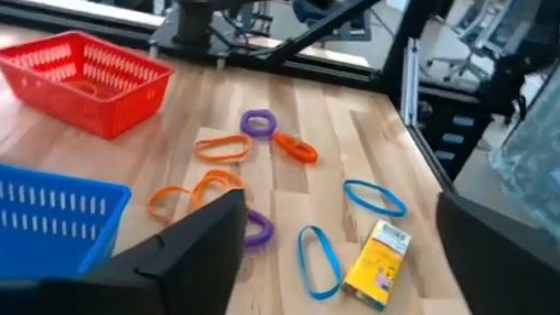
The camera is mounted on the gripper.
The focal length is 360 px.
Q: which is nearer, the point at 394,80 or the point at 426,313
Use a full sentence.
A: From the camera's viewpoint, the closer of the point at 394,80 and the point at 426,313 is the point at 426,313.
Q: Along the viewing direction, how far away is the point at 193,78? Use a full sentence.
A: The estimated depth of the point at 193,78 from the camera is 55.5 cm.
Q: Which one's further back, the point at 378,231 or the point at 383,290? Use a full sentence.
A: Checking the point at 378,231 against the point at 383,290, the farther from the camera turns out to be the point at 378,231.
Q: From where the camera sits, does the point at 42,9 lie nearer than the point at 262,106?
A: no
